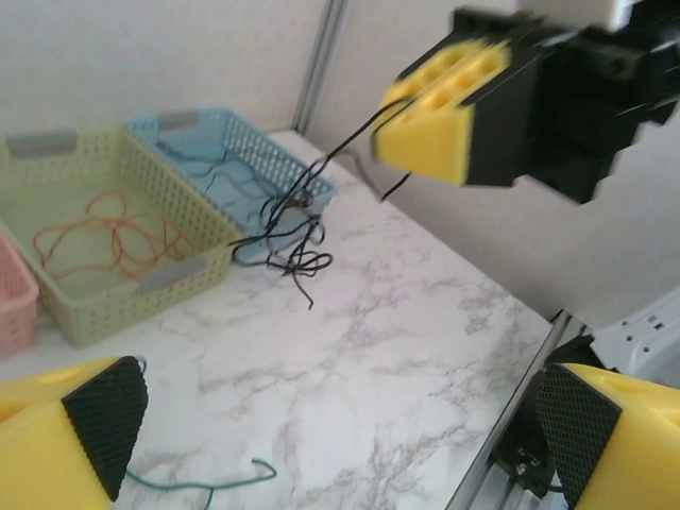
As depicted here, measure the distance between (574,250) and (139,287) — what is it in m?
0.713

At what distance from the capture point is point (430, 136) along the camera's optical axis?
164mm

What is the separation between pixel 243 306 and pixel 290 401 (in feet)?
0.466

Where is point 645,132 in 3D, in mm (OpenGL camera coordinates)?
(472, 187, -630)

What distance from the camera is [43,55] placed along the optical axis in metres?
0.554

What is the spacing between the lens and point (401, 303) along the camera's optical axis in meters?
0.650

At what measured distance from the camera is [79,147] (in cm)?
57.6

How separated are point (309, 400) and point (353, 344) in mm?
107

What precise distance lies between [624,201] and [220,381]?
68.0 centimetres

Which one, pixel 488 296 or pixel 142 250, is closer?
pixel 142 250

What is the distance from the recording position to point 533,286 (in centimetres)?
81.7

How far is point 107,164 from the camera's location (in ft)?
2.033

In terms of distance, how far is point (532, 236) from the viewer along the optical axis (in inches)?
30.95

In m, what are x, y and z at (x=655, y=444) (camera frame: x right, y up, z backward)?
(0.048, -0.029, -0.063)

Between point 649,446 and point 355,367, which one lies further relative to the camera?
point 355,367

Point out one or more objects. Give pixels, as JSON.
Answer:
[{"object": "green cable", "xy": [202, 488]}]

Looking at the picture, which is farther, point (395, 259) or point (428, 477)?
point (395, 259)

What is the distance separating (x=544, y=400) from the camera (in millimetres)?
94
